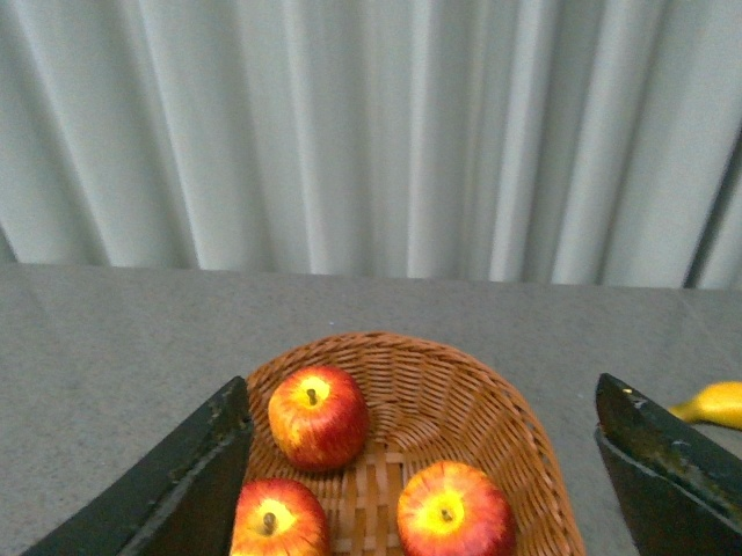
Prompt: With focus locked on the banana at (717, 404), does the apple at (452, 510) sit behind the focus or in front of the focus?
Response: In front of the focus

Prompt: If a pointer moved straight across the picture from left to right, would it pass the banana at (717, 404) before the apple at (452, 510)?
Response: No

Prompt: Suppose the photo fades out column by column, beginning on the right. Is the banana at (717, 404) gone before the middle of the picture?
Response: Yes

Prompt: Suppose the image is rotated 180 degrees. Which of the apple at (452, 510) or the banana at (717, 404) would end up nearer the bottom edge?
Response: The banana

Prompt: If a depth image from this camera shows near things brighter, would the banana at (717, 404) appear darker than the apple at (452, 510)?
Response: Yes

